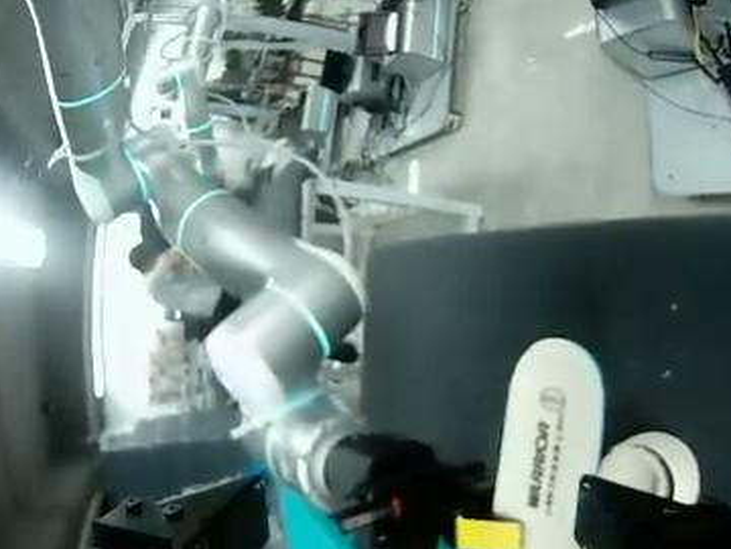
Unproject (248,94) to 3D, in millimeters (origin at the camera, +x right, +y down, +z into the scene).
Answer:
(-1180, -1794, 3892)

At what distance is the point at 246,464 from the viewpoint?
67.65 inches

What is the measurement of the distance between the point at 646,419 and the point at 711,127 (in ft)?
2.884

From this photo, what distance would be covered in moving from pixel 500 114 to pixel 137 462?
2.130 m

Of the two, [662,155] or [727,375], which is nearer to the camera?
[727,375]

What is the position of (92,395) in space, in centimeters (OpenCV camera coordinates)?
(-405.2, 156.4, 517.1)

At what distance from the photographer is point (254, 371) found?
1.272ft

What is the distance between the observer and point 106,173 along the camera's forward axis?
0.524 meters

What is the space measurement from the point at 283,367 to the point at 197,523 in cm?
33.1

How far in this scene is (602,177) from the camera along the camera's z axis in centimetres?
113.4

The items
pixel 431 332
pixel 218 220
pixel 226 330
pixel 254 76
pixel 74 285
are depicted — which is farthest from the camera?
pixel 74 285

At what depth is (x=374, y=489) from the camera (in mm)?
267

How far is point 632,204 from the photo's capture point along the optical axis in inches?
40.43

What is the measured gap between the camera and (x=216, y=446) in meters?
1.718

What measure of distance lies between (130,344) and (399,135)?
4.999 m

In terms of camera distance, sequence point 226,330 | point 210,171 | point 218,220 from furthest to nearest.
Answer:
point 210,171 → point 218,220 → point 226,330

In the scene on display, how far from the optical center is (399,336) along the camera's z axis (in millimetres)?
653

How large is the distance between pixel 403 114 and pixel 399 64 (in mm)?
352

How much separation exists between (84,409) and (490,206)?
20.227 feet

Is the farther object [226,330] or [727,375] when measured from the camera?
[226,330]

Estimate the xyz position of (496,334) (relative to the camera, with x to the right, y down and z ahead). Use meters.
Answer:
(0.142, 0.064, 0.447)

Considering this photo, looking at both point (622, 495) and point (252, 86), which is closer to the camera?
point (622, 495)

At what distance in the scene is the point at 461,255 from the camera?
1.704 ft
